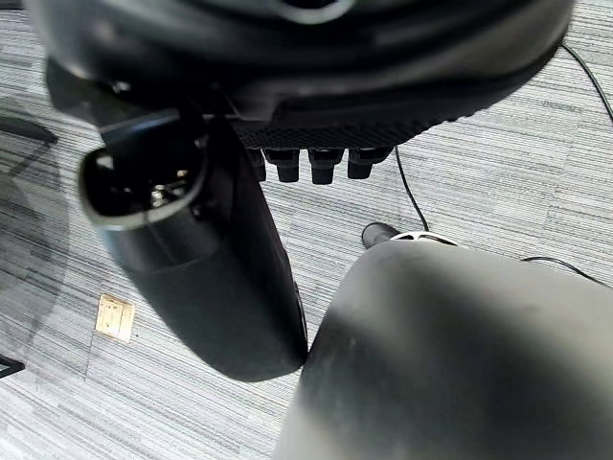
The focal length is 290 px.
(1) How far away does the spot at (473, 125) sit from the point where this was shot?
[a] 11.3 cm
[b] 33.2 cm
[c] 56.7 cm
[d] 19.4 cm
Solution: [c]
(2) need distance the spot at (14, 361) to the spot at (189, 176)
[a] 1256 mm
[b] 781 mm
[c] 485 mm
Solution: [a]
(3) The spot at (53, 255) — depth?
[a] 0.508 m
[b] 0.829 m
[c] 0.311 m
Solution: [b]
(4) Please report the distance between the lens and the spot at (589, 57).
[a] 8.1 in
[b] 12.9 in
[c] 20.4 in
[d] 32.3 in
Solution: [c]
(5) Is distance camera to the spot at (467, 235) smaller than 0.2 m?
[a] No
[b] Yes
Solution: [a]
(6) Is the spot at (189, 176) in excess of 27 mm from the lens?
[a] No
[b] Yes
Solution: [b]
